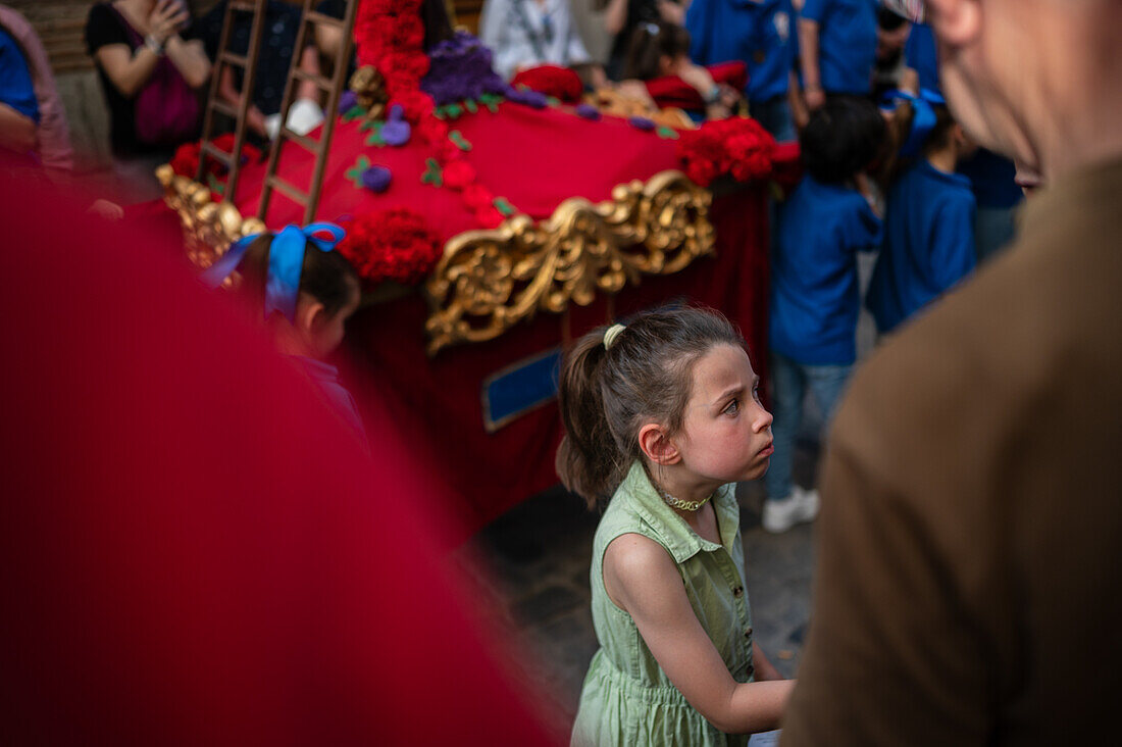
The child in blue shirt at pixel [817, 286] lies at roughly 2.96 m from the camera.
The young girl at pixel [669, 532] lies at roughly 1.72 m from the camera.
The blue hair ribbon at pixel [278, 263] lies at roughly 2.20 m from the camera.
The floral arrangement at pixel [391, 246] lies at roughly 2.41 m from the camera.
